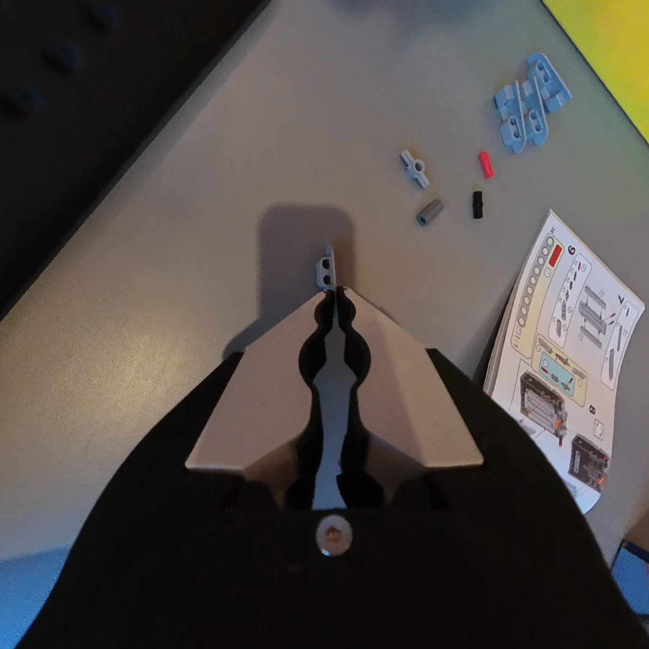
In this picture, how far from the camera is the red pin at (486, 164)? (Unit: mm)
187 millimetres

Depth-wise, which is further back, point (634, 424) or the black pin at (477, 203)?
point (634, 424)

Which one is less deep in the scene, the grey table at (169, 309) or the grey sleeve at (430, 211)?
the grey table

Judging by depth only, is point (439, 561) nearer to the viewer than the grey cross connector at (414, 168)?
yes

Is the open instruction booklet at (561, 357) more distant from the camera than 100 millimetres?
yes

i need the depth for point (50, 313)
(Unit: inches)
5.2 inches

